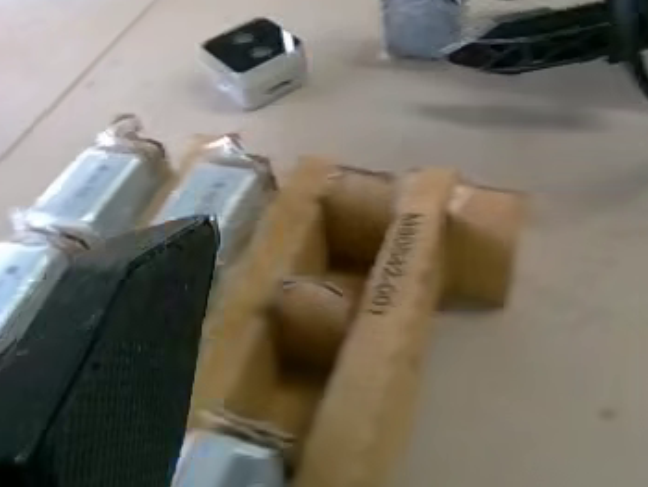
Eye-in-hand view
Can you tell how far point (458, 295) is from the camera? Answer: I'd estimate 262 millimeters.
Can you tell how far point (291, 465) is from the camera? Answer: I'd estimate 191 millimeters.
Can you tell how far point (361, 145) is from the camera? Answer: I'd estimate 326 millimeters.
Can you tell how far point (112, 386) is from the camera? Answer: I'd estimate 73 millimeters.
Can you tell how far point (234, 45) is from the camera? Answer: I'd estimate 353 millimeters.
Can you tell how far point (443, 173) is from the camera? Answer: I'd estimate 252 millimeters.
